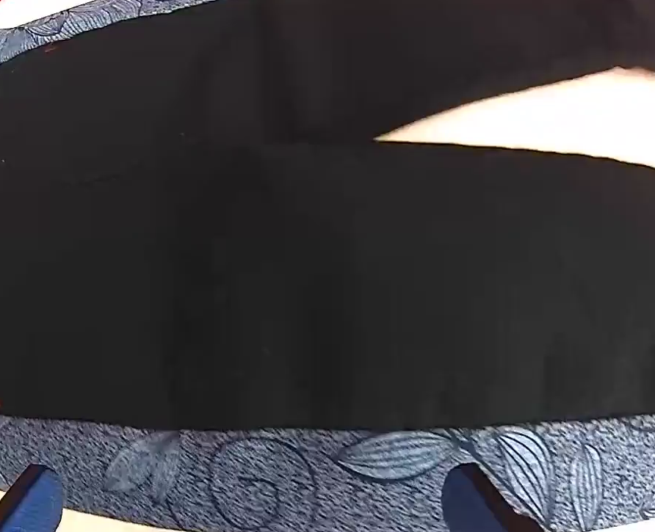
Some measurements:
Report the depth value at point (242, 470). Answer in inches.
7.3 in
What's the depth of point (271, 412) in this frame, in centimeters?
18.8 cm
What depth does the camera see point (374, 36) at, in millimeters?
242 mm
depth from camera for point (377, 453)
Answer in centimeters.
17.6 cm
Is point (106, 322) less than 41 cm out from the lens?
Yes
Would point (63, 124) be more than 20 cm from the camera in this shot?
Yes
